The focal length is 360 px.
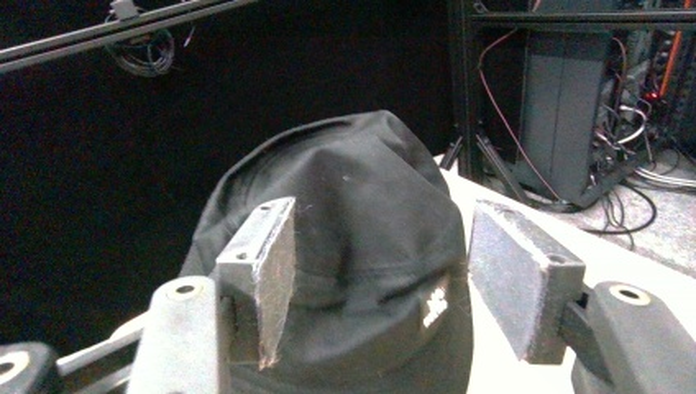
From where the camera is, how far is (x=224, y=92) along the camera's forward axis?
103.6cm

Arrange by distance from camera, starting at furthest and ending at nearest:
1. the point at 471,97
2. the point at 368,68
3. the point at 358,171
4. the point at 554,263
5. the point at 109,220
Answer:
the point at 471,97, the point at 368,68, the point at 109,220, the point at 358,171, the point at 554,263

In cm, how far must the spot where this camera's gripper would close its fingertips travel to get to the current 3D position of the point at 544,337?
5.6

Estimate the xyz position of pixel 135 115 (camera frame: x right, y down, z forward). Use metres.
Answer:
(-0.565, -0.216, 0.945)

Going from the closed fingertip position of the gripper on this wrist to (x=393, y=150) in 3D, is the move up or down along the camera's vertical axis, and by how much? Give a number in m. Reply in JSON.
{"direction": "up", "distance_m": 0.037}

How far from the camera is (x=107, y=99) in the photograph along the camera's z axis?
897 mm

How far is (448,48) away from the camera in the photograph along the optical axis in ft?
4.521

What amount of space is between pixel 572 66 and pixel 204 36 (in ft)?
3.715

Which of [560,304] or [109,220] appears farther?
[109,220]

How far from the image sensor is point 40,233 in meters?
0.948

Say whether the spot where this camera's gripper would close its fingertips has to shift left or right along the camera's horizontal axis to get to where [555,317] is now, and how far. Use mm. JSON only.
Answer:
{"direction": "right", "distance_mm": 32}

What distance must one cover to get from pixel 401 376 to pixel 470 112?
4.493ft

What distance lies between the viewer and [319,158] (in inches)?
8.45

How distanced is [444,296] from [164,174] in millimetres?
1019

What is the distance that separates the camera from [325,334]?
210 millimetres

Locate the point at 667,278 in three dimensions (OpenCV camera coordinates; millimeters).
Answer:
(349, 89, 387)

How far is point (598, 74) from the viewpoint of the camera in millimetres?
1110

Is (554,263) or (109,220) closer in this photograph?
(554,263)

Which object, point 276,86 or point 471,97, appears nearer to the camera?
point 276,86

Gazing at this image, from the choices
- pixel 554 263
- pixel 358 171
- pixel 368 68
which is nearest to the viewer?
pixel 554 263

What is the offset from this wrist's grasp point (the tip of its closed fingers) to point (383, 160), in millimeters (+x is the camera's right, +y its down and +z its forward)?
(13, -29, 109)

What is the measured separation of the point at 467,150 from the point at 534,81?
372 mm

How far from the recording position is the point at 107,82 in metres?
0.882

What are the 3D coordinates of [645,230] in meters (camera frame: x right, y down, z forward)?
(1.093, 0.124, 1.296)

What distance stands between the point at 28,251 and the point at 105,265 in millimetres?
182

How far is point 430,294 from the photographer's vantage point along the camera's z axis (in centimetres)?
22.5

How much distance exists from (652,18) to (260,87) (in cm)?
101.6
